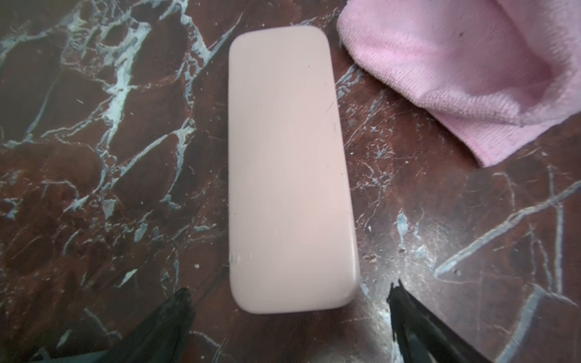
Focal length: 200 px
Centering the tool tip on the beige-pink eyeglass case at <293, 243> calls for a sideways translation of 0.2 cm to the right.
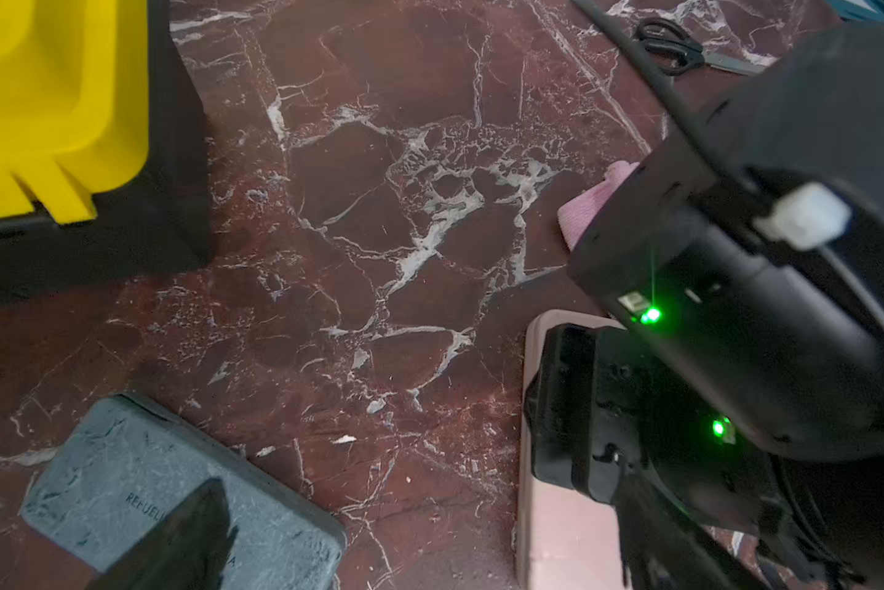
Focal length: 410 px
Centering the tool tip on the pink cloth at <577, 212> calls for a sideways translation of 12.4 cm to the right.
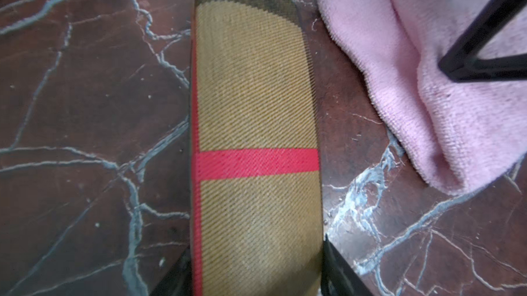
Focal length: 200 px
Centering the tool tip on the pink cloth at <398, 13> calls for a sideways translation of 9.9 cm to the right.
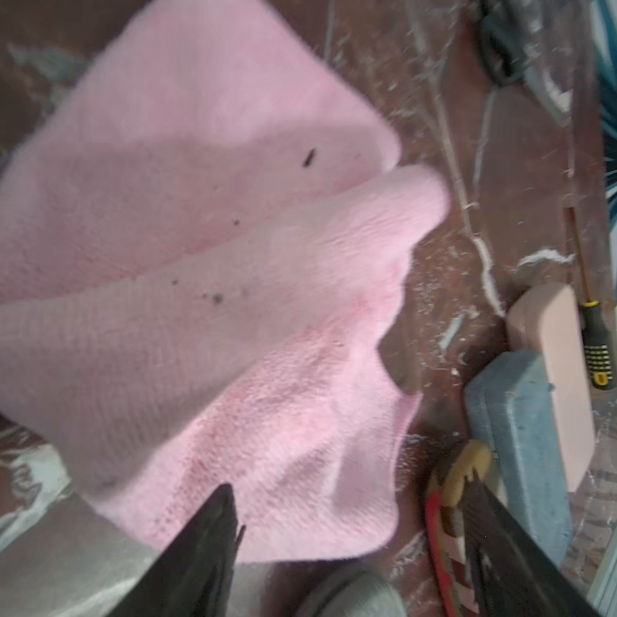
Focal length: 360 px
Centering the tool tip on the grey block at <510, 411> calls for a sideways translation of 10.3 cm to the right.
